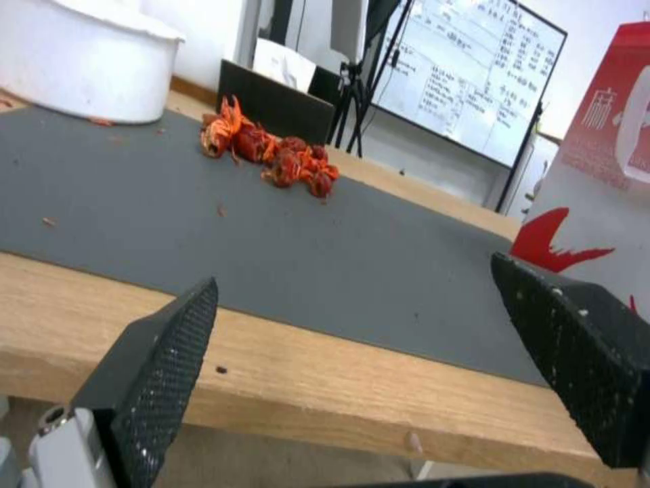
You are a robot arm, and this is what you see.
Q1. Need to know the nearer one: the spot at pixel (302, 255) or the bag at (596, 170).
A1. spot at pixel (302, 255)

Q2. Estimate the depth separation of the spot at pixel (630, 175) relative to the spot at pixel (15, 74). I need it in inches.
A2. 2.5

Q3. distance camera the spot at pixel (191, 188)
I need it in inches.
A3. 13.3

